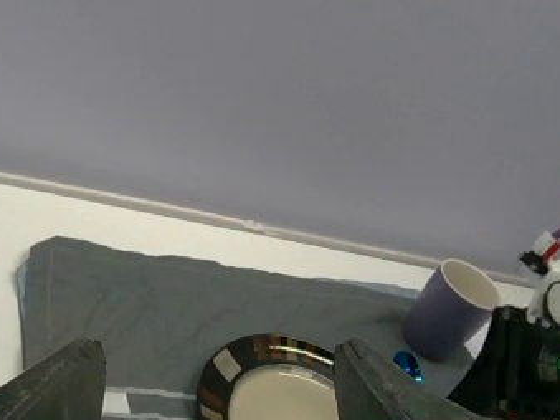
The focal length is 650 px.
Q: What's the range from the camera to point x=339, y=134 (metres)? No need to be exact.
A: 0.83 m.
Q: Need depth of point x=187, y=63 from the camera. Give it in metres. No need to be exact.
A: 0.72 m.
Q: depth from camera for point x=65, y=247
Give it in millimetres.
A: 650 mm.
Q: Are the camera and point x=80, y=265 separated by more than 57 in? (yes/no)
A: No.
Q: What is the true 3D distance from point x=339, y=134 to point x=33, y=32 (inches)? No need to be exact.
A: 15 in.
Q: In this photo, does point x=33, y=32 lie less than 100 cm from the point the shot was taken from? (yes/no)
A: Yes.
